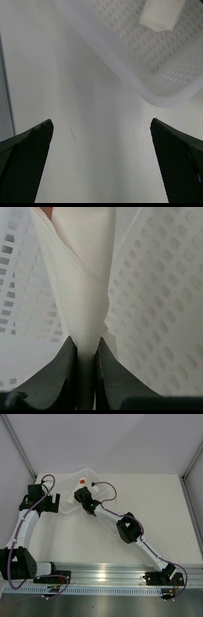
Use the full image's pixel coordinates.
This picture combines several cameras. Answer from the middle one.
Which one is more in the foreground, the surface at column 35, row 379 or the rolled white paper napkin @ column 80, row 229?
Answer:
The surface at column 35, row 379.
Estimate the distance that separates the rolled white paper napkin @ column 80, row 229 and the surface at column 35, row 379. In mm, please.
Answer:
64 mm.
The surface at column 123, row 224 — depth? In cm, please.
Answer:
24.2 cm.
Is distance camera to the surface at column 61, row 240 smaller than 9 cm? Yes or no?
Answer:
No.
